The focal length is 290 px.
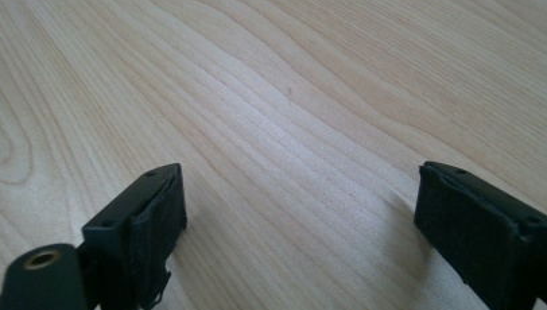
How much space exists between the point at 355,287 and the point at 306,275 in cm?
1.6

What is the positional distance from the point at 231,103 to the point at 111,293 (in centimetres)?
8.6

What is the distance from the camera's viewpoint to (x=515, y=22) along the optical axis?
156 mm

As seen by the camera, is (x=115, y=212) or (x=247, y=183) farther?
(x=247, y=183)

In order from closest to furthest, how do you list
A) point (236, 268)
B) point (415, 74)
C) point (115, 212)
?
point (115, 212), point (236, 268), point (415, 74)

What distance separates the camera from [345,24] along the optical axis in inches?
6.04

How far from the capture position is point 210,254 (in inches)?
3.80

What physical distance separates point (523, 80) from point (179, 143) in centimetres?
15.8

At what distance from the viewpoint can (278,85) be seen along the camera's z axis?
13.3cm

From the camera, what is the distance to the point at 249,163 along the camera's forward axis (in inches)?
4.46

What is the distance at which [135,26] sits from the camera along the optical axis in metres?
0.152

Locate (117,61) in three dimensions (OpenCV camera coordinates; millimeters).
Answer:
(-75, -45, 140)

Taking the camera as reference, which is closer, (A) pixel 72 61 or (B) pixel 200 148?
(B) pixel 200 148

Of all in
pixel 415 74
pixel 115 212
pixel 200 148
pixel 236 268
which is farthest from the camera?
pixel 415 74

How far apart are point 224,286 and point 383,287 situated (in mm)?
50

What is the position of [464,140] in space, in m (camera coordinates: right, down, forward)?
(0.078, -0.006, 0.119)

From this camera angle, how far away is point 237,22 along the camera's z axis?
0.506 ft

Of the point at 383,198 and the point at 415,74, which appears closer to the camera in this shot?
the point at 383,198

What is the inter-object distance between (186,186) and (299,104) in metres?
0.058

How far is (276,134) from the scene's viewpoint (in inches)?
4.72

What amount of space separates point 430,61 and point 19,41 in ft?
0.667

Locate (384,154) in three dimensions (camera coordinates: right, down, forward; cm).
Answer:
(4.4, 0.0, 11.6)

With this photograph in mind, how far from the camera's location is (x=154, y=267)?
0.068m
